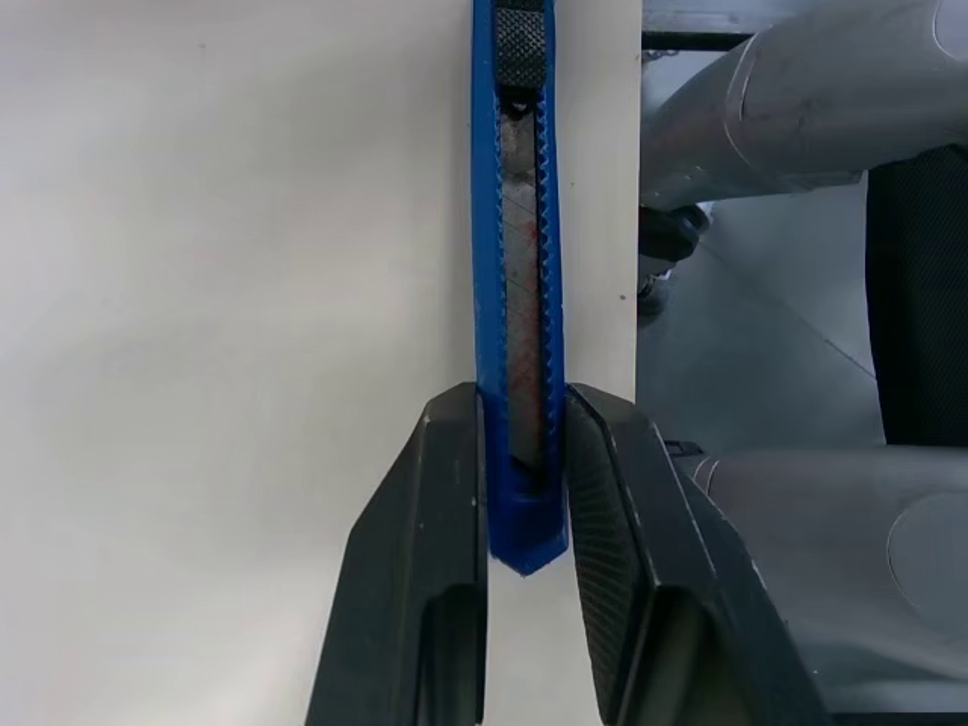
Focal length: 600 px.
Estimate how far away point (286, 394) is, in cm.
10.5
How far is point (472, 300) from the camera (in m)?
0.106
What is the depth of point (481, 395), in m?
0.095
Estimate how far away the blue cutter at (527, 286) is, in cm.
9.5
